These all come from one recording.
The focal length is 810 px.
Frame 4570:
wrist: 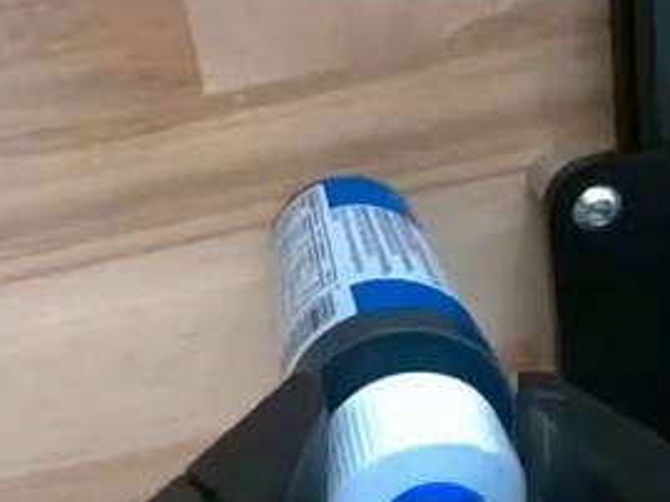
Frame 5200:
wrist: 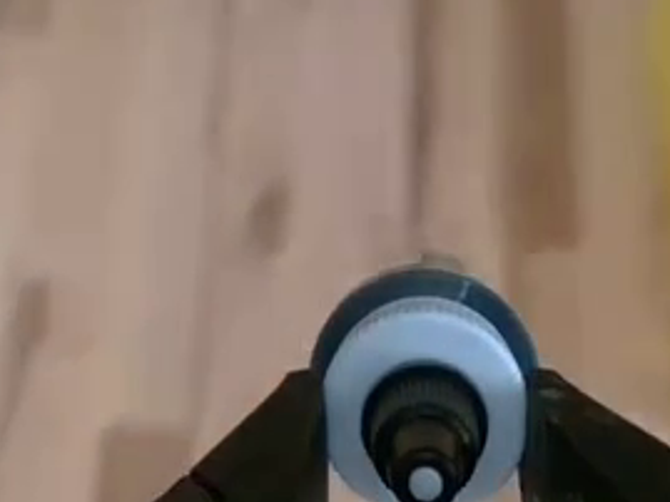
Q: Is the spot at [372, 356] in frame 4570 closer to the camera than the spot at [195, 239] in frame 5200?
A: yes
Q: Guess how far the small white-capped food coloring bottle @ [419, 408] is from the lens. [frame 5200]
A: about 9.9 centimeters
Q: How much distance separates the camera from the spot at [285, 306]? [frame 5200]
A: about 37.8 centimeters
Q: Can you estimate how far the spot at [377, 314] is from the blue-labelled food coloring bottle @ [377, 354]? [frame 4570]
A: about 0.9 centimeters
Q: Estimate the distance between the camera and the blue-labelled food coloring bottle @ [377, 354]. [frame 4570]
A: about 10.8 centimeters
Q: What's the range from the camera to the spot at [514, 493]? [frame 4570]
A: about 9.6 centimeters
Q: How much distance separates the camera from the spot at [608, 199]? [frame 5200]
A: about 40.0 centimeters
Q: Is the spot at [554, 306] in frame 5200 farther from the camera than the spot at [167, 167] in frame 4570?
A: yes
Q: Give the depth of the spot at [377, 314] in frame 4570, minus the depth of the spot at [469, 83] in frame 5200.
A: -30.1 centimeters
